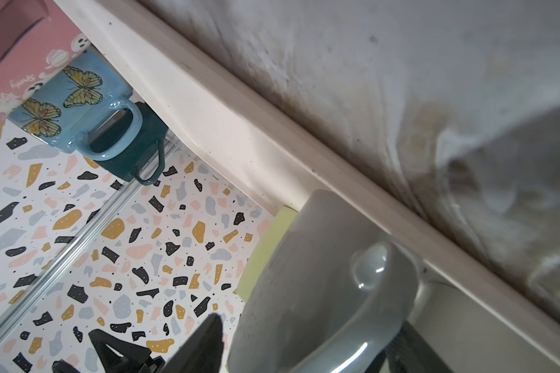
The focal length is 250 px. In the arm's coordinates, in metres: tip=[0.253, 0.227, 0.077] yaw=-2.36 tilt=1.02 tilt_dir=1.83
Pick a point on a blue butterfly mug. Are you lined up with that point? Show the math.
Blue butterfly mug: at (85, 94)
Spot straight below the gripper: (387, 198)
Error right in the picture ≈ -0.327 m
Error up in the picture ≈ -0.150 m (measured parallel to the ground, though from here the point appears above the landing spot)
Picture right, in the arm's axes = (cos(yaw), sin(yaw)) = (cos(-2.36), sin(-2.36)) = (-0.710, -0.704)
Picture up, in the arm's axes = (-sin(yaw), cos(yaw)) = (0.704, -0.710)
Move = error right × picture right + error up × picture up = -0.327 × (-0.710, -0.704) + (-0.150) × (0.704, -0.710) = (0.127, 0.337) m
Goal = tip + move = (0.253, 0.227) + (0.127, 0.337) = (0.380, 0.564) m
Distance to move = √(0.127² + 0.337²) = 0.360 m
Lined up (within 0.02 m)? 0.360 ≥ 0.02, so no
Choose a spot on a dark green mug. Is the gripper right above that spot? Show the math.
Dark green mug: at (126, 165)
Spot straight below the gripper: (387, 198)
Error right in the picture ≈ -0.316 m
Error up in the picture ≈ -0.264 m (measured parallel to the ground, though from here the point appears above the landing spot)
Picture right, in the arm's axes = (cos(yaw), sin(yaw)) = (cos(-2.36), sin(-2.36)) = (-0.710, -0.704)
Picture up, in the arm's axes = (-sin(yaw), cos(yaw)) = (0.704, -0.710)
Move = error right × picture right + error up × picture up = -0.316 × (-0.710, -0.704) + (-0.264) × (0.704, -0.710) = (0.039, 0.410) m
Goal = tip + move = (0.253, 0.227) + (0.039, 0.410) = (0.292, 0.637) m
Distance to move = √(0.039² + 0.410²) = 0.412 m
Lined up (within 0.02 m)? 0.412 ≥ 0.02, so no
